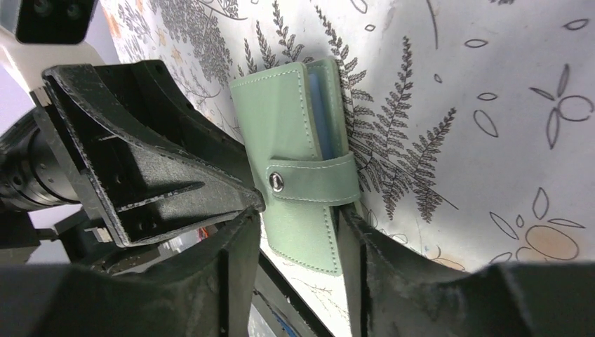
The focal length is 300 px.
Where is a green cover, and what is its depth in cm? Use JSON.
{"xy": [269, 93], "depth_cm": 13.8}
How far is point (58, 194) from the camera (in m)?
0.189
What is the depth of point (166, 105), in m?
0.196
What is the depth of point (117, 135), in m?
0.150
